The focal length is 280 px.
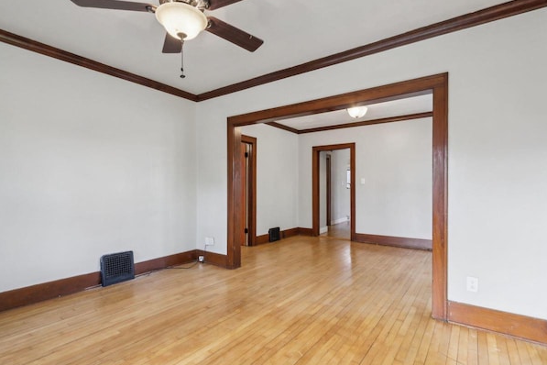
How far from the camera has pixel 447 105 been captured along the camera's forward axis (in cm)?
244

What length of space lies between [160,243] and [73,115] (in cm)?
195

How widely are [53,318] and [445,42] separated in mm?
4318

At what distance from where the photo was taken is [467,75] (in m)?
2.37

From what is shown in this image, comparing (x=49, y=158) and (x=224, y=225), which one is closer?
(x=49, y=158)

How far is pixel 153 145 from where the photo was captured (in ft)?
12.9

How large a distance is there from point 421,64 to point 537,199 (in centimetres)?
148

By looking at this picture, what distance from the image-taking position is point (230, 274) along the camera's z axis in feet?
12.3

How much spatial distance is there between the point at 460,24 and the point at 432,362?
2.69m

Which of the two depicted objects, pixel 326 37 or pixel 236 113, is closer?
pixel 326 37

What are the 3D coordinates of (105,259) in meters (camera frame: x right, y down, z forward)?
(-2.03, 0.94, 3.35)

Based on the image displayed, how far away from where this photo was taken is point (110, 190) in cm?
345

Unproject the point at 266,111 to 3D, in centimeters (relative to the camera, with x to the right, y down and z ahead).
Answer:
(-10, -95, 372)

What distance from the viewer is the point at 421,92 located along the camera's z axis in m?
2.63

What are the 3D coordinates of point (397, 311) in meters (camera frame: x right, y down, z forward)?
(1.18, 1.23, 2.60)

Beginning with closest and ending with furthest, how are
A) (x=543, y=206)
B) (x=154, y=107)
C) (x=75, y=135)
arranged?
(x=543, y=206) → (x=75, y=135) → (x=154, y=107)

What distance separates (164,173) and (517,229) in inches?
159

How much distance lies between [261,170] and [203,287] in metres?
2.99

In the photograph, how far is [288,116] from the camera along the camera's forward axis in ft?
11.8

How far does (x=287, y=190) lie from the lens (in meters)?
6.51

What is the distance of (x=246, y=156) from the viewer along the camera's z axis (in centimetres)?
564

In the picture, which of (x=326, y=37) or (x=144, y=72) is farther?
(x=144, y=72)

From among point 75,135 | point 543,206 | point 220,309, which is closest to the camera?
point 543,206
